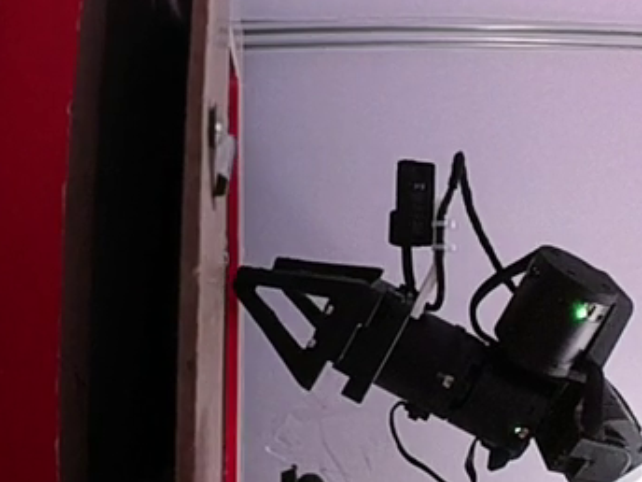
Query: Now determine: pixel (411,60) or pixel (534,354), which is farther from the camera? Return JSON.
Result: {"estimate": "pixel (411,60)"}
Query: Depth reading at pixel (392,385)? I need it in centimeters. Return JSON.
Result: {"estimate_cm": 39.6}
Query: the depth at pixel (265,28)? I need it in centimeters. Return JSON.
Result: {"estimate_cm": 84.9}
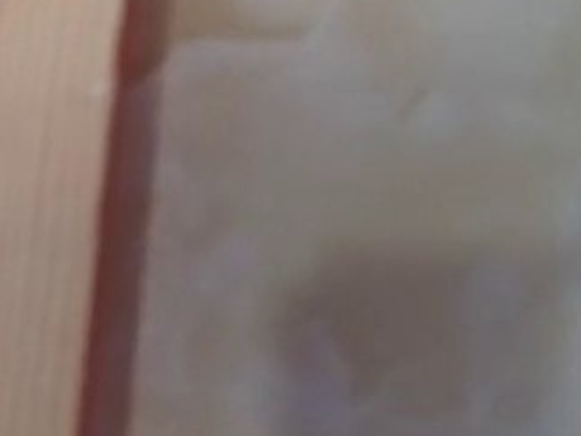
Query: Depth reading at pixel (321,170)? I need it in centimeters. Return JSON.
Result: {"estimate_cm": 12.7}
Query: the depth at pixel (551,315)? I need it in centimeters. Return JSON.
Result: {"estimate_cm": 13.0}
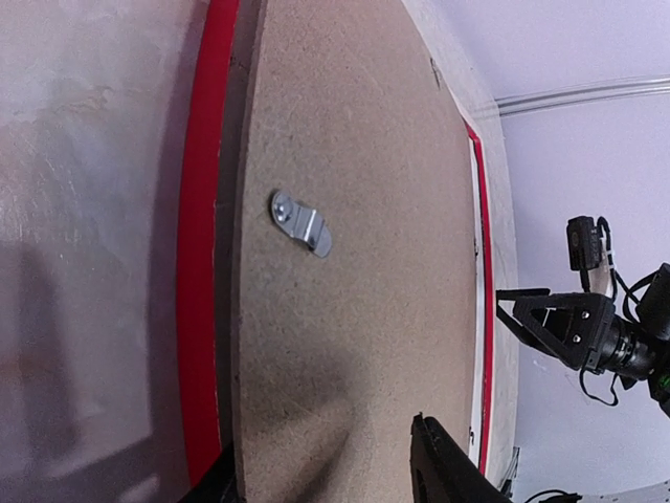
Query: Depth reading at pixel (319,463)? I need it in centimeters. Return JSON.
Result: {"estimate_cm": 9.6}
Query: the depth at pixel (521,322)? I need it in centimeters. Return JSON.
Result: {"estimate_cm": 29.0}
